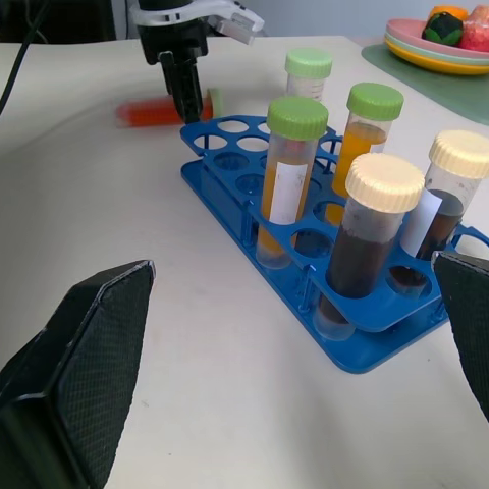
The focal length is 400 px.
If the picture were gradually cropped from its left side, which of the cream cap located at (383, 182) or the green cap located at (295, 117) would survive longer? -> the cream cap
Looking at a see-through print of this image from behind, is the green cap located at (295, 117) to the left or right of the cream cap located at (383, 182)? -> right
